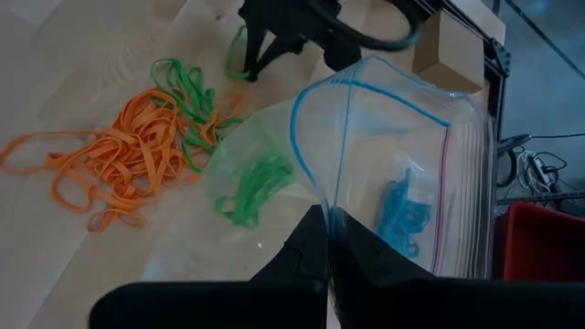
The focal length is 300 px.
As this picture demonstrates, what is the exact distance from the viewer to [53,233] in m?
0.242

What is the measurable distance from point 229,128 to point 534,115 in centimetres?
274.3

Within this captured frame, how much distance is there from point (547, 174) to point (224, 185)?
2.632m

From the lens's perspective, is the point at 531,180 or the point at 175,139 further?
the point at 531,180

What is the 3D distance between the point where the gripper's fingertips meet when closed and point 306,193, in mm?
245

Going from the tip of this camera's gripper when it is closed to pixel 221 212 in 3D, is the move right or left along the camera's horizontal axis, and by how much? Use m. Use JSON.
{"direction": "left", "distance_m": 0.088}

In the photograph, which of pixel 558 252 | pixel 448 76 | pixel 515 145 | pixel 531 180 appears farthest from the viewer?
pixel 531 180

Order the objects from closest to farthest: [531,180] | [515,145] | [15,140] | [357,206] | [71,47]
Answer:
[15,140] < [71,47] < [357,206] < [515,145] < [531,180]

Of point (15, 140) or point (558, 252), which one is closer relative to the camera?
point (15, 140)

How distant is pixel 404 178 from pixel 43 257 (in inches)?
16.42

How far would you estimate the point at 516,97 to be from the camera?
7.252 ft

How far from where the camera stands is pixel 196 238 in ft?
0.954

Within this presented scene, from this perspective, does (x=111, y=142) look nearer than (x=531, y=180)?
Yes

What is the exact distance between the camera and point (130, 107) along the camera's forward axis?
27.9 cm

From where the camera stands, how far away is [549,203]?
171.6 cm

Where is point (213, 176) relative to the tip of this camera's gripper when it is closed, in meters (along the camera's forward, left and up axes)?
(0.201, 0.097, 0.006)

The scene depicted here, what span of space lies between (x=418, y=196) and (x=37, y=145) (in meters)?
0.449

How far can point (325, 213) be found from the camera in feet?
0.309

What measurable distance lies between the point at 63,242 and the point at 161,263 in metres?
0.079

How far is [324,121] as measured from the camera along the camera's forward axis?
0.392m

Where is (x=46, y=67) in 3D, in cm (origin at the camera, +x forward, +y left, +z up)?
(26.5, 22.7, 8.9)

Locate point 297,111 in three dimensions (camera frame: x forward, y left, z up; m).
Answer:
(0.376, -0.002, 0.068)

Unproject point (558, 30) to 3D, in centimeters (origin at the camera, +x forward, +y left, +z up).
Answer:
(282.9, -253.4, 129.7)

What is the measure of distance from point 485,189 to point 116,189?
1.759ft

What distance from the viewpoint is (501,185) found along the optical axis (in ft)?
6.068

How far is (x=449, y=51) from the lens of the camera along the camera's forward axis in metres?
0.467

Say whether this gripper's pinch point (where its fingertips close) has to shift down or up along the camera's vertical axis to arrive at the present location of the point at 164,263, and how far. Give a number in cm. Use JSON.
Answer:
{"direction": "down", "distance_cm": 7.3}
